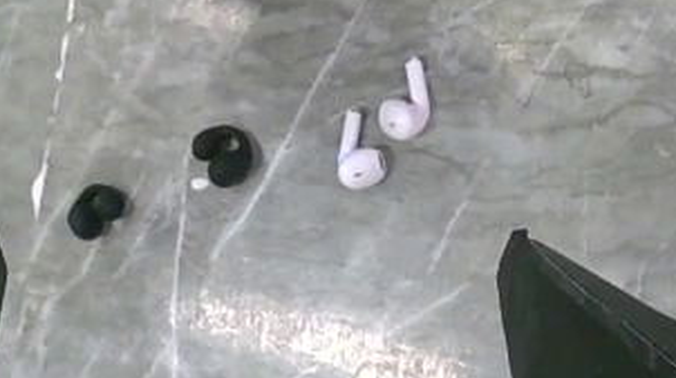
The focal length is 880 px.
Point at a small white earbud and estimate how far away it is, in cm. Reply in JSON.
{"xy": [359, 162], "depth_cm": 33.4}
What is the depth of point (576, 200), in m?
0.310
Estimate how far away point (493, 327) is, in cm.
31.9
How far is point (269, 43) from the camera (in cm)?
36.6
